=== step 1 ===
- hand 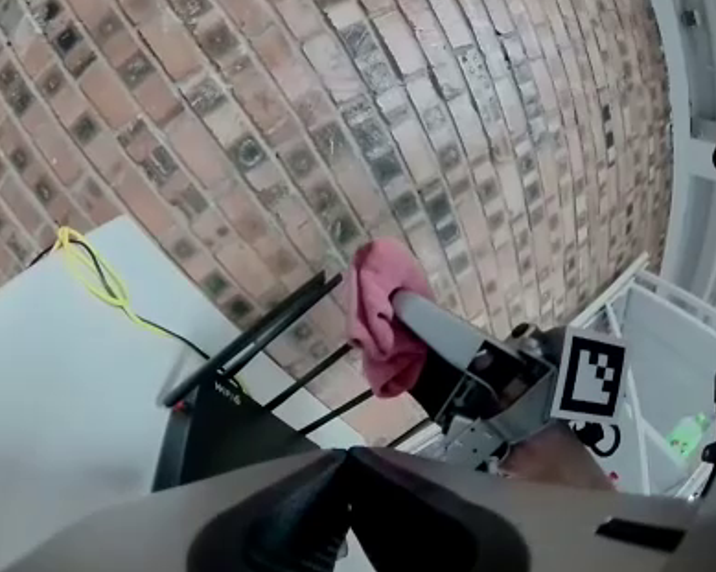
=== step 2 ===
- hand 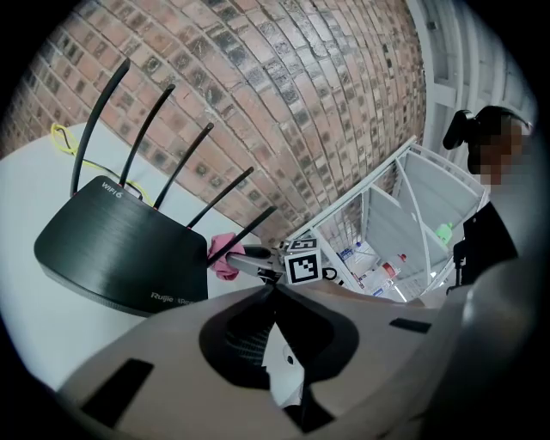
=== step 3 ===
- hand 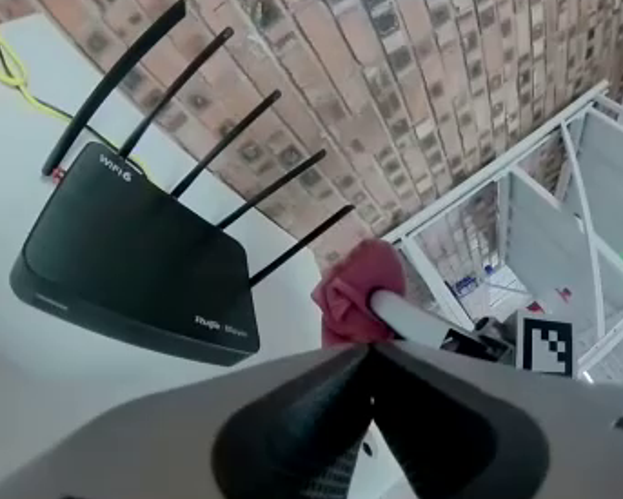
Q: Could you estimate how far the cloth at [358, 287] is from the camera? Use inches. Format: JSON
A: {"answer_in": 10}
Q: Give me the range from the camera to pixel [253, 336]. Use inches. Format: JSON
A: {"answer_in": 13}
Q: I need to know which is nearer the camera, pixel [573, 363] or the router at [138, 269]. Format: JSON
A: {"answer": "pixel [573, 363]"}
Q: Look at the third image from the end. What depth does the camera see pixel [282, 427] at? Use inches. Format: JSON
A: {"answer_in": 14}
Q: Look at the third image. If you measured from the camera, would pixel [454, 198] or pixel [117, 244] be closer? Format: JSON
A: {"answer": "pixel [117, 244]"}
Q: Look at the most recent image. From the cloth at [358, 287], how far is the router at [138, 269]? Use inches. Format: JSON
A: {"answer_in": 8}
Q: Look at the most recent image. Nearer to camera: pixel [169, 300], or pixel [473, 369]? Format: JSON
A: {"answer": "pixel [473, 369]"}
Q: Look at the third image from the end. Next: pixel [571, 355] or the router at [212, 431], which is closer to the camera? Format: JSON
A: {"answer": "pixel [571, 355]"}
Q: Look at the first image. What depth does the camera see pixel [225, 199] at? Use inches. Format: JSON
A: {"answer_in": 17}
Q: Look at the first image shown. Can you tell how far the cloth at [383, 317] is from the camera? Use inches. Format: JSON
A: {"answer_in": 8}
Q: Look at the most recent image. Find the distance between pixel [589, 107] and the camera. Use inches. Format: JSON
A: {"answer_in": 24}
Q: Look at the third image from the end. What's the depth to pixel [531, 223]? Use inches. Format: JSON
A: {"answer_in": 25}
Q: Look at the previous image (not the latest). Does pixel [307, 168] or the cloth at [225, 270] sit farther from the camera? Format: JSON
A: {"answer": "pixel [307, 168]"}
